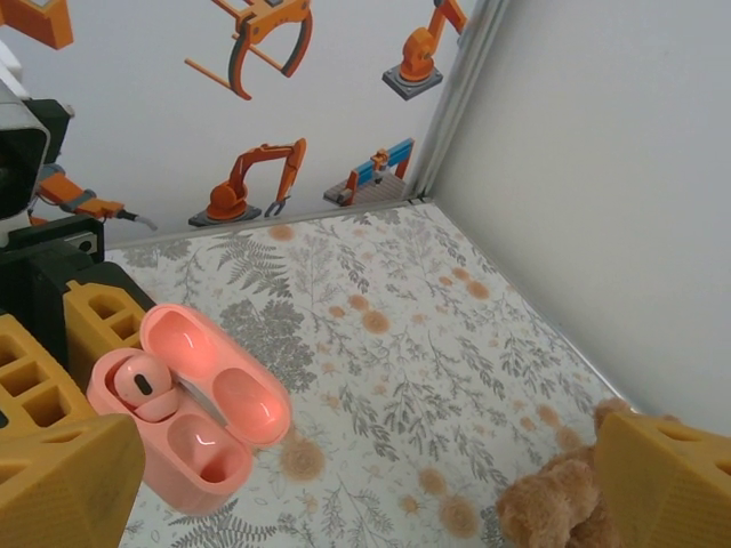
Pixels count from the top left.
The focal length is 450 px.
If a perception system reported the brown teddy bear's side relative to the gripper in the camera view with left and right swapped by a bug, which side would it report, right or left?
left
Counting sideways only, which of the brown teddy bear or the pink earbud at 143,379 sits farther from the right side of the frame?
the pink earbud
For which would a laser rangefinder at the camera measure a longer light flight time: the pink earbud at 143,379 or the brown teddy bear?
the brown teddy bear
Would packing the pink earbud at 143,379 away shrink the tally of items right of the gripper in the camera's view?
no
